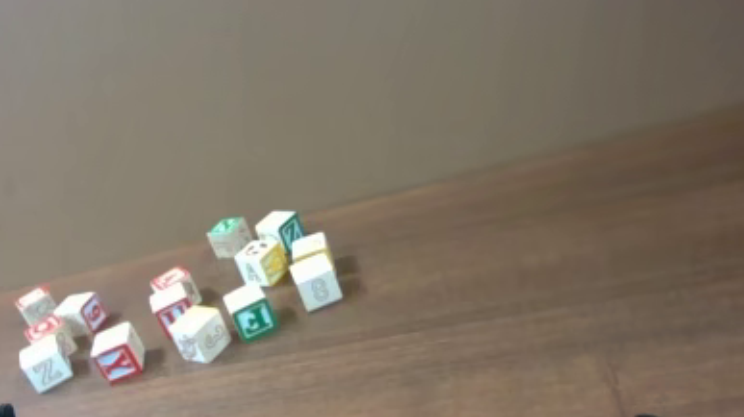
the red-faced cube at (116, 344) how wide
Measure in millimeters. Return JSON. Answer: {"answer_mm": 37}
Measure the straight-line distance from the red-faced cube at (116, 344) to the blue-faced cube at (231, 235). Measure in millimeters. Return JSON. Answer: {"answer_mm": 168}
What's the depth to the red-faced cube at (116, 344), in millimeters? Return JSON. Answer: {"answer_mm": 478}
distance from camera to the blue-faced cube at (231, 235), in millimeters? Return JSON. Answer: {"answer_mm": 608}
